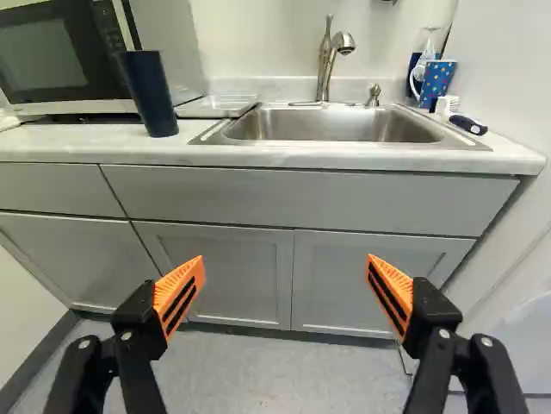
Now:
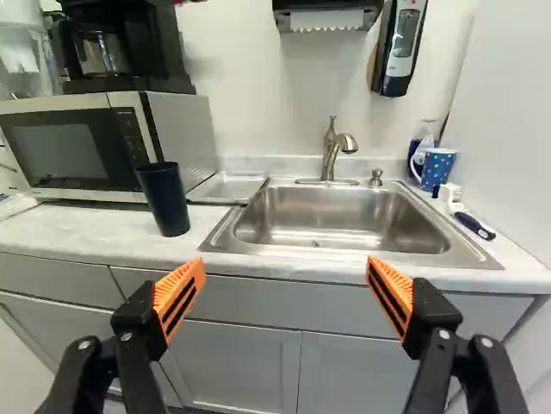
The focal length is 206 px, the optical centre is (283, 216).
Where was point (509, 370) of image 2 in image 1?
on the gripper
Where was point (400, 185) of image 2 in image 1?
[398, 106]
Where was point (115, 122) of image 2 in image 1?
[90, 11]
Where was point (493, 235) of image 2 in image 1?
[485, 129]
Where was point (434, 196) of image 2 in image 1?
[431, 110]
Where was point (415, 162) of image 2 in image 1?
[415, 78]
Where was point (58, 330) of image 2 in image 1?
[57, 250]
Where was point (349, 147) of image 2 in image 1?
[346, 45]
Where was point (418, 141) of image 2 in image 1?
[419, 53]
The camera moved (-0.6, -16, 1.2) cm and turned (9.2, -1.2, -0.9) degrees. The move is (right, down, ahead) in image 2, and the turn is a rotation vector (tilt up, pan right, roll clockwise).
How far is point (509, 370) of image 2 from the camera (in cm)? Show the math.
In image 1: it moves with the camera, so can't triangulate
Depth ≈ 8.6 cm
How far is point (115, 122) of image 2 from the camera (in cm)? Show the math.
In image 1: (90, 11)
Lens distortion: too large to triangulate
Depth ≈ 49.6 cm
